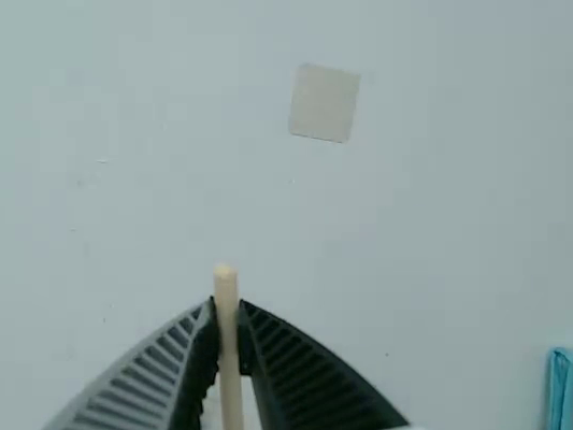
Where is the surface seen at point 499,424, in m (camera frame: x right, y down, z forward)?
(0.234, 0.230, 0.537)

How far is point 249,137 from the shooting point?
14.41 inches

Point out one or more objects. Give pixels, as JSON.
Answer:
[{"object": "single pale wooden chopstick", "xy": [227, 397]}]

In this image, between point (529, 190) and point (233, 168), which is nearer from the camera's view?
point (233, 168)

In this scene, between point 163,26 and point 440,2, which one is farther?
point 440,2

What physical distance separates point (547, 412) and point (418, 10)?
18.22 inches

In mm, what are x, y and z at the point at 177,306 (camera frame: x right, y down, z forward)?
(-85, 72, 377)

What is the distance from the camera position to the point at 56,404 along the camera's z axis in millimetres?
361

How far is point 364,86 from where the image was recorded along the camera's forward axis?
388mm

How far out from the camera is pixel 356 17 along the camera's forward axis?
0.37 m

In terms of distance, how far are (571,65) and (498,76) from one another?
0.08m

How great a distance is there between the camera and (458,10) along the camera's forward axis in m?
0.40

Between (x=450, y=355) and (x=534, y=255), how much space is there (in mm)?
131

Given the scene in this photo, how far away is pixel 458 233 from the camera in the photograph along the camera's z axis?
1.495 ft

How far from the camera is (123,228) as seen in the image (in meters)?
0.35

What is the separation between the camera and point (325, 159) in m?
0.39

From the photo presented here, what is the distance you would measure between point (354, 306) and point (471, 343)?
0.480 ft

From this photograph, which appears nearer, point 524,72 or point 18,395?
point 18,395
